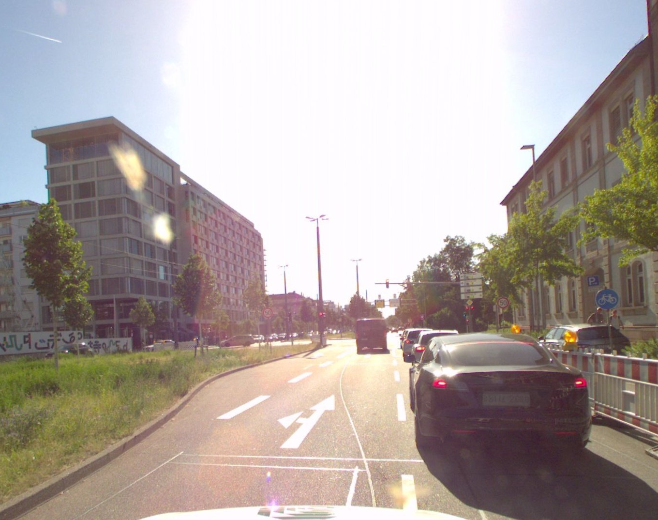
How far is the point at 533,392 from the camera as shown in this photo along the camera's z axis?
5.03 meters

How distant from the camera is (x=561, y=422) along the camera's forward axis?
4.85 m

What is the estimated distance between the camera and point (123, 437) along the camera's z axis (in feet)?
20.2

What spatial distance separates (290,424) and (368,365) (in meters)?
12.1

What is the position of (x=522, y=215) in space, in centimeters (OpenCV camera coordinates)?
(905, -197, 2372)

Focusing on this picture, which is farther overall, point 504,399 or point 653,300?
point 653,300

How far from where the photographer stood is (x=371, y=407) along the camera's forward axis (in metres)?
8.91

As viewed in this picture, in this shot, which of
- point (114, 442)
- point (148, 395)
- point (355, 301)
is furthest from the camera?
point (355, 301)

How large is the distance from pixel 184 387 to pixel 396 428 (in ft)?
19.1

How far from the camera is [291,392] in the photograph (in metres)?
11.2

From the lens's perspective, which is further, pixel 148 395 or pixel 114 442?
pixel 148 395

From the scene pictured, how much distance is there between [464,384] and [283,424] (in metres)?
3.39

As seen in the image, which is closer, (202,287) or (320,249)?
(202,287)

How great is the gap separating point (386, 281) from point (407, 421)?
119ft

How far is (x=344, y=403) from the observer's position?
9.58 metres

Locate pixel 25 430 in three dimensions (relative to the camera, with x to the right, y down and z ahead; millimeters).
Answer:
(-4173, 2273, 5844)

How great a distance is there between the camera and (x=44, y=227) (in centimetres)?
1278

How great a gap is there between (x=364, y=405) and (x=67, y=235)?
9.75 m

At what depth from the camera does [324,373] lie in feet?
52.7

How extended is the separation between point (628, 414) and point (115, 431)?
23.9 ft

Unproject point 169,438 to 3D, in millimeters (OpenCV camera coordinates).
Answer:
(-2380, 2588, 6466)

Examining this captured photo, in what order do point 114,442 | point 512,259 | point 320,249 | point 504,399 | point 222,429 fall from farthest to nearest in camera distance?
point 320,249 > point 512,259 > point 222,429 > point 114,442 > point 504,399

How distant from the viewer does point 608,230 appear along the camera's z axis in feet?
41.7
